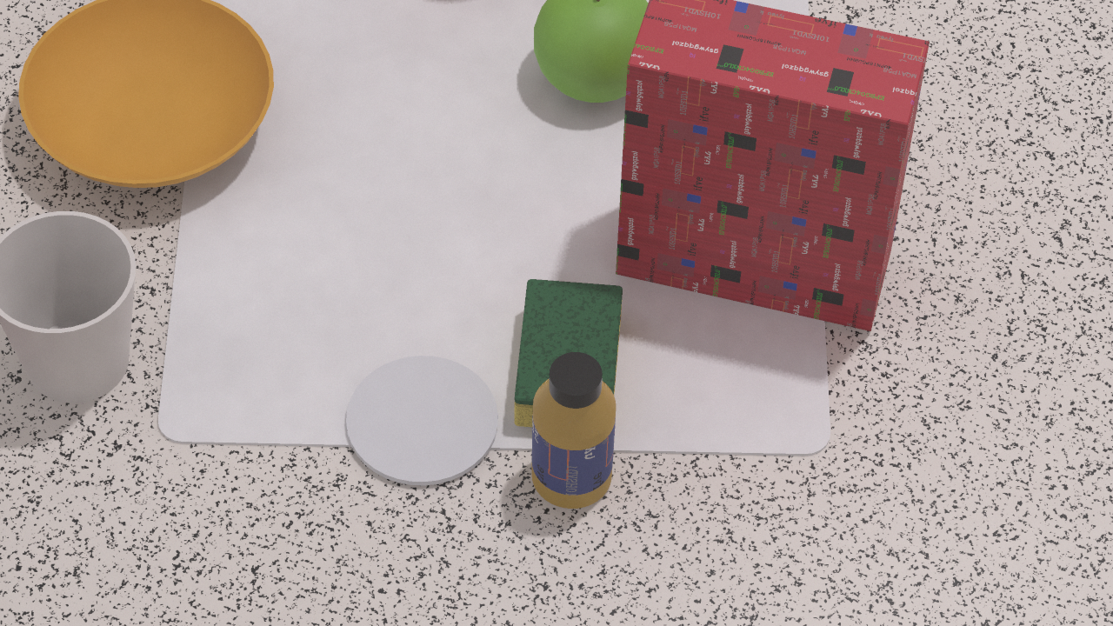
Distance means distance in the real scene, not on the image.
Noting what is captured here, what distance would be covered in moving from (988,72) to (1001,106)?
0.030 m

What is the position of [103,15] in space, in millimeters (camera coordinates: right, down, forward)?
(-295, -194, 1883)

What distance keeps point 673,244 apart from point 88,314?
360mm

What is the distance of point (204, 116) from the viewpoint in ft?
6.126

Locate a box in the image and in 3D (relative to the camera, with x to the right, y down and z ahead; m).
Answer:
[766,156], at (0.121, -0.091, 1.673)

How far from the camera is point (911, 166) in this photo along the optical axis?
1.861 metres

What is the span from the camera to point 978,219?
1837 mm

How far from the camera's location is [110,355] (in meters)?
1.711

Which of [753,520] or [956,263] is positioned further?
[956,263]

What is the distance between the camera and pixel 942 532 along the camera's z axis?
169.9 cm

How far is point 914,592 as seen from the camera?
5.495ft

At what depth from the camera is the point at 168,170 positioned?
1838mm

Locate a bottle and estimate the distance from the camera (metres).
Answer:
[573, 433], 1.641 metres

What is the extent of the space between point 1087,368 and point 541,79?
403 mm

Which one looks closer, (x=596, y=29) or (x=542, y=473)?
(x=542, y=473)

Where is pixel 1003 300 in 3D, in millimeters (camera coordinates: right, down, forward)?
(278, -8, 1799)

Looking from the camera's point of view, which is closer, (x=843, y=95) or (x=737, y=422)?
(x=843, y=95)

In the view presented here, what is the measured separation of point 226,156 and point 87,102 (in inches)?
4.89

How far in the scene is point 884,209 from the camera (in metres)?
1.683
